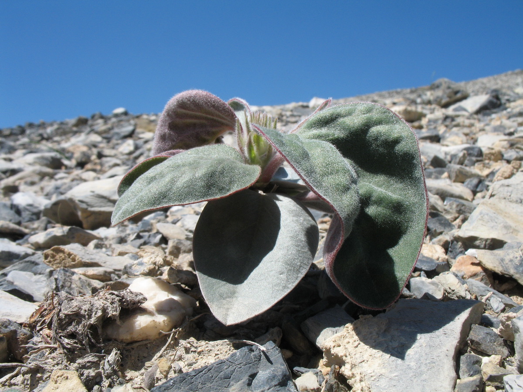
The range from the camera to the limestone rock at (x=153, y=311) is 0.20m.
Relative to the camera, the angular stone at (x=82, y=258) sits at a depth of 0.26m.
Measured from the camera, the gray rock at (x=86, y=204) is 0.35m away.
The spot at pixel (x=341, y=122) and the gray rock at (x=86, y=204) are 0.20m apart.
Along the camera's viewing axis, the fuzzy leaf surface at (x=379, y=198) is 0.19m out.
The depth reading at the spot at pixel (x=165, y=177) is 0.20m.
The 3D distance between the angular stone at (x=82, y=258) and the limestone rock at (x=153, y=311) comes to 0.07m.
